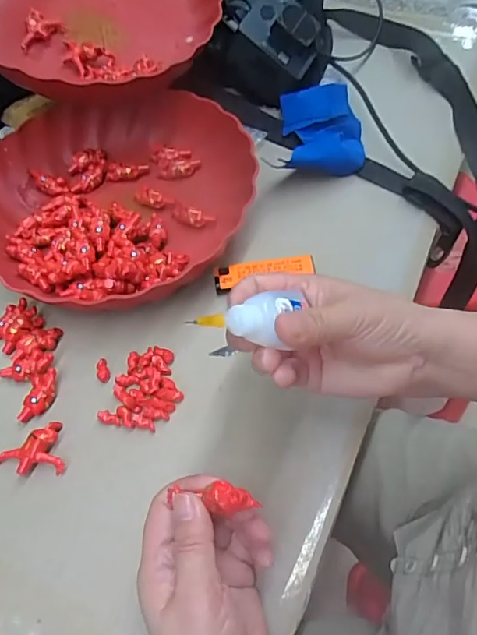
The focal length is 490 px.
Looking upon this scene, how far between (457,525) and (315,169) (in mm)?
316

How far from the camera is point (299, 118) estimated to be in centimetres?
50.8

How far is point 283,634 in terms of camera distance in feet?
0.894

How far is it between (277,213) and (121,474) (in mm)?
260

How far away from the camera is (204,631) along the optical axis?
0.692ft

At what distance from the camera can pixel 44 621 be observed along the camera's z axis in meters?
0.271

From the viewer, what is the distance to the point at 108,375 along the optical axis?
1.189 ft

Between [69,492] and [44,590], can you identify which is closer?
[44,590]

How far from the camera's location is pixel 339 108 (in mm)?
511

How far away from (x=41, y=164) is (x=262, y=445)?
349 mm

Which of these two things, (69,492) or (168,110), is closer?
(69,492)

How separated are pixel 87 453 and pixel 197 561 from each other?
5.33 inches

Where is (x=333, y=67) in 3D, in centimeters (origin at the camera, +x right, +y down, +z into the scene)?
(9.9, -26.5, 55.4)

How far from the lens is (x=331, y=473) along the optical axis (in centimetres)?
33.4

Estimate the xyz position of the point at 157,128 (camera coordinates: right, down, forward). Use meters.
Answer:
(-0.080, -0.178, 0.481)

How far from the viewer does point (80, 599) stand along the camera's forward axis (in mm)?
279

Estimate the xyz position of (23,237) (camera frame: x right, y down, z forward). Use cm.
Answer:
(-19.4, -6.9, 43.5)

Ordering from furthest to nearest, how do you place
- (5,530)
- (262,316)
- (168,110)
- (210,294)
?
(168,110), (210,294), (5,530), (262,316)

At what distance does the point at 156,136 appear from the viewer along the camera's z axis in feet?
1.589

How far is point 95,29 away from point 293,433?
1.447ft

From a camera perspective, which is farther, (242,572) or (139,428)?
(139,428)

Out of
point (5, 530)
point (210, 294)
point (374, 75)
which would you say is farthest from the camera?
point (374, 75)

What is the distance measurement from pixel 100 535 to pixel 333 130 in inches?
16.61
